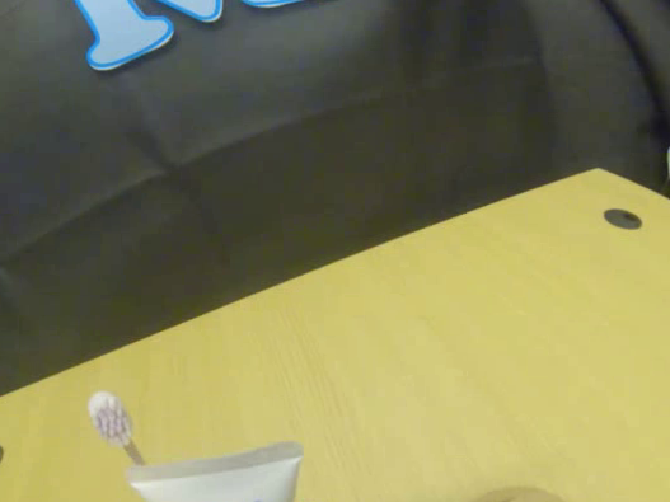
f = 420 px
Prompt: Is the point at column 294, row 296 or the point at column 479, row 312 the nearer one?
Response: The point at column 479, row 312, it seems.

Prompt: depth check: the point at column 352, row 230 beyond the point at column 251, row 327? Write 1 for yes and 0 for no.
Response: 1

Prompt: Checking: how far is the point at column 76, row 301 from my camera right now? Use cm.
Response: It's roughly 45.2 cm from the lens.

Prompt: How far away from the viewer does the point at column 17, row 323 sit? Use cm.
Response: 42.7 cm or so.

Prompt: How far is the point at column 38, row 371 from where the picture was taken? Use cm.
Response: Approximately 45.9 cm.

